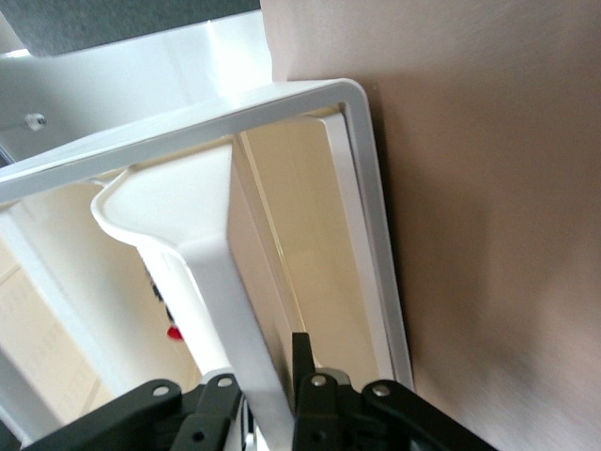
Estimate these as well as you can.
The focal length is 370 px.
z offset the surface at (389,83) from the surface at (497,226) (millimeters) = 59
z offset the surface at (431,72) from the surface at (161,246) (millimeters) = 50
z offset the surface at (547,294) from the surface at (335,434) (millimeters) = 32
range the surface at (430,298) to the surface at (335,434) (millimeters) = 153
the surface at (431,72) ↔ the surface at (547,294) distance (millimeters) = 97
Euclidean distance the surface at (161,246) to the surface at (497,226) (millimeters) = 119
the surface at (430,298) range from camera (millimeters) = 224
